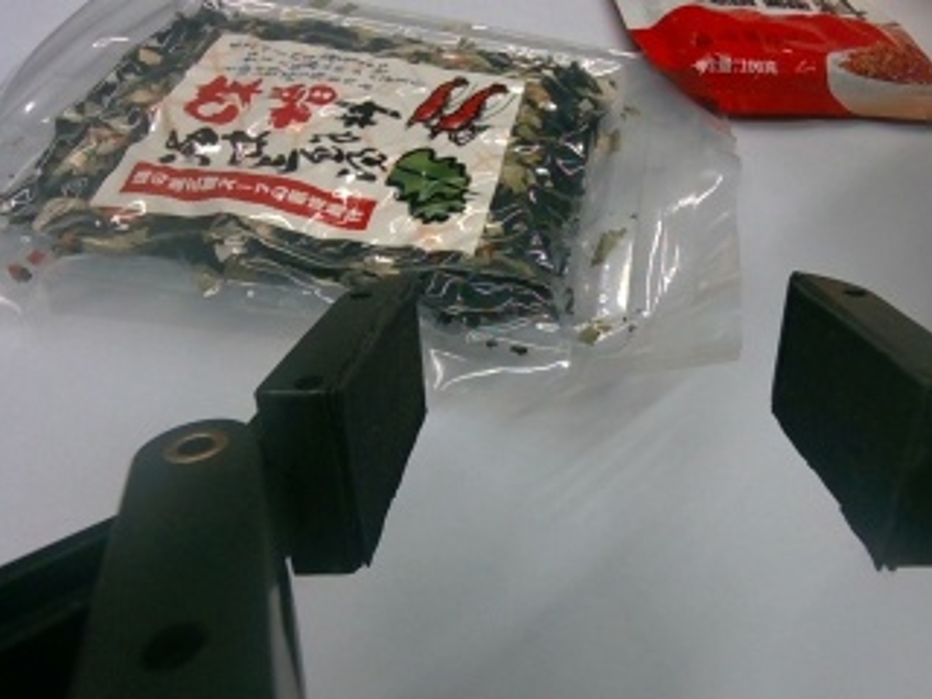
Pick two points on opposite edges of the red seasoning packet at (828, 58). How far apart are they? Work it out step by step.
True size ≈ 12.8 cm
Edges: (646, 53), (931, 62)
Apparent size = √((931 − 646)² + (62 − 53)²) = 285 px
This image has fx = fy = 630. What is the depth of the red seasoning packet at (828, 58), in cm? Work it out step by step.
Distance = focal length × true size / apparent size = 630 × 12.8 / 285 = 28.3 cm
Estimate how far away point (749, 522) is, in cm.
16.6
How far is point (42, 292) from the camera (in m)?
0.180
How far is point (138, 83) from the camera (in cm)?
22.1
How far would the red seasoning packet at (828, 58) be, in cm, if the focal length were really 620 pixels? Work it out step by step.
Distance = focal length × true size / apparent size = 620 × 12.8 / 285 = 27.8 cm
